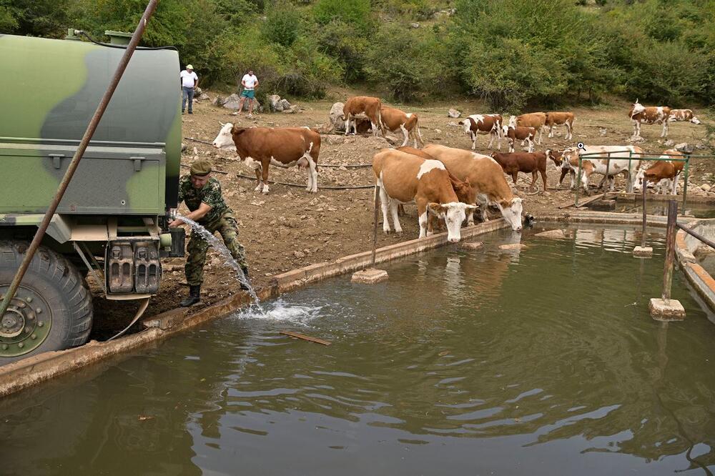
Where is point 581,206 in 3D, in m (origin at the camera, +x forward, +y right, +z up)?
(18.28, 6.08, 0.86)

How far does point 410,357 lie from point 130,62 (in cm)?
381

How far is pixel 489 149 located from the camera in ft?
81.4

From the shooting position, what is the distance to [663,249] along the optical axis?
1308 cm

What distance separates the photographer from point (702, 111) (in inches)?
1449

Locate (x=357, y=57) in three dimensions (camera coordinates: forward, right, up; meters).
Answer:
(37.59, 0.02, 10.08)

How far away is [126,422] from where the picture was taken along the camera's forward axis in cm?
510

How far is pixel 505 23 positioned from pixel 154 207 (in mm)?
34272

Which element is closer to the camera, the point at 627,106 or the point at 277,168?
the point at 277,168

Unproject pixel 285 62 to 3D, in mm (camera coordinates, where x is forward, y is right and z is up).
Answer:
(32156, -3431, 8380)

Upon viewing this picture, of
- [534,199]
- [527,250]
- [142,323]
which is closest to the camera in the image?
[142,323]

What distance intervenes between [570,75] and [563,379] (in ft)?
107

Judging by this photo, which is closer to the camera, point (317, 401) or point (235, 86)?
point (317, 401)

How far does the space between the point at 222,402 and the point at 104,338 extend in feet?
6.01

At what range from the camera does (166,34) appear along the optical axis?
27344 millimetres

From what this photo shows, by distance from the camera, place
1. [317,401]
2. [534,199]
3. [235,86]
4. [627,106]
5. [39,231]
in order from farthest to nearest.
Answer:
1. [627,106]
2. [235,86]
3. [534,199]
4. [317,401]
5. [39,231]

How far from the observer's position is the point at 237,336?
23.1ft

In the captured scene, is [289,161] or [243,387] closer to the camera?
[243,387]

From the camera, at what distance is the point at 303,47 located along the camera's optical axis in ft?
111

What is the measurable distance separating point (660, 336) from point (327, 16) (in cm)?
3858

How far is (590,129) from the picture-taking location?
3000 cm

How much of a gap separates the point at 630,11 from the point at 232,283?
47.9 metres

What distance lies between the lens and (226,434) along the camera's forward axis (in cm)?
500
